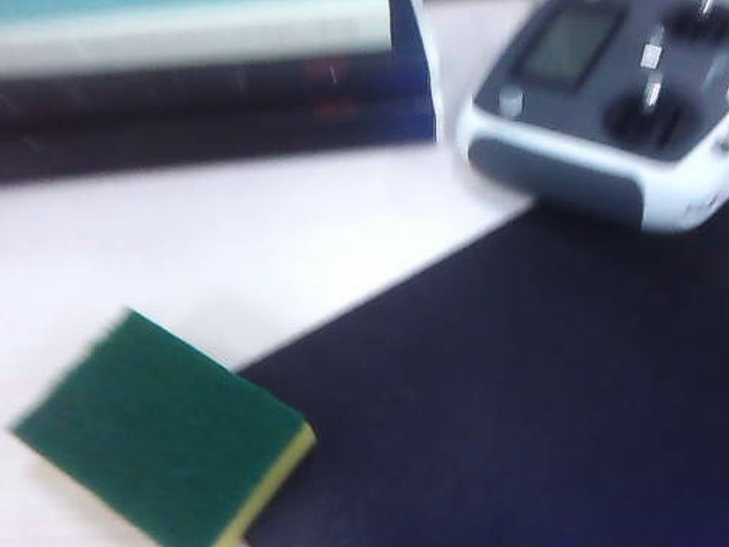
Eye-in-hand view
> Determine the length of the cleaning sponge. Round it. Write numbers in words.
ten centimetres
